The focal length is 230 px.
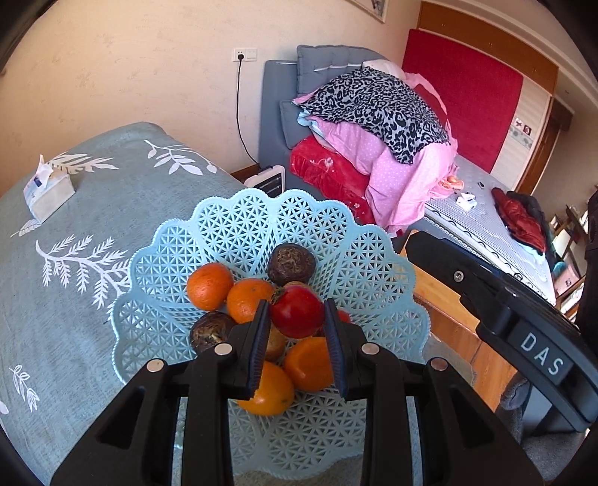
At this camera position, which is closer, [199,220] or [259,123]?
[199,220]

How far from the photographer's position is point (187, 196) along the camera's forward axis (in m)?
0.27

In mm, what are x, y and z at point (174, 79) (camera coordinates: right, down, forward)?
(-618, -847, 815)

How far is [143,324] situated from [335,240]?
0.17 metres

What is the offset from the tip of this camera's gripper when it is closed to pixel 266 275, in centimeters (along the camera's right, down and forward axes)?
(-2.7, -0.9, 7.7)

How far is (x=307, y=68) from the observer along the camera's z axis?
112.1 centimetres

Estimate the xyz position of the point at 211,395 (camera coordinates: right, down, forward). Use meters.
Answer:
(-0.024, 0.042, 0.053)

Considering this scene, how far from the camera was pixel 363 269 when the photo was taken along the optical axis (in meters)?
0.19

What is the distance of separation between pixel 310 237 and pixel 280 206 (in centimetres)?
3.9

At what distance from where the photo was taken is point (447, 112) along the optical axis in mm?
2111

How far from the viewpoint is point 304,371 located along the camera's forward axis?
4.99 inches

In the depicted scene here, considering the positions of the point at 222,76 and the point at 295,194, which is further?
the point at 222,76

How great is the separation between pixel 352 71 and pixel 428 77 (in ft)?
6.30

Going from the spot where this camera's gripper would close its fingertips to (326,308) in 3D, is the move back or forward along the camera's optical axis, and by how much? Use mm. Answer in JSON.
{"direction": "back", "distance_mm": 19}

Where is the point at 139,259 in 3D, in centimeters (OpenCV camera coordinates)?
(-12.0, 1.0, 14.6)

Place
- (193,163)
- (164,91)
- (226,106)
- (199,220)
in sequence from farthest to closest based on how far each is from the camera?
(226,106)
(164,91)
(193,163)
(199,220)

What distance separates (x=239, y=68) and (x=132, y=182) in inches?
48.07

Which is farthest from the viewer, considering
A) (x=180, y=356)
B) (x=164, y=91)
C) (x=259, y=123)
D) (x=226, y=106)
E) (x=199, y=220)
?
(x=259, y=123)

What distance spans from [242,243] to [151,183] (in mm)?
200

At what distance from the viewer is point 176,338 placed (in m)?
0.15

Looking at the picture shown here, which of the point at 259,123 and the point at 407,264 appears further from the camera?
the point at 259,123

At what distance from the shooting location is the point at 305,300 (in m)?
0.11

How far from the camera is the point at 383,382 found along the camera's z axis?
0.191ft

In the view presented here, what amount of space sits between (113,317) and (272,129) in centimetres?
153.0

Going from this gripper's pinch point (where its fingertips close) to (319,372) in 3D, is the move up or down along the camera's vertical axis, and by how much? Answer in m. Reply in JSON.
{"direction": "down", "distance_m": 0.043}

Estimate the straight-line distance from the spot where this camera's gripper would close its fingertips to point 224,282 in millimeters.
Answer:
64

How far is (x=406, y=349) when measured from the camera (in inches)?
4.95
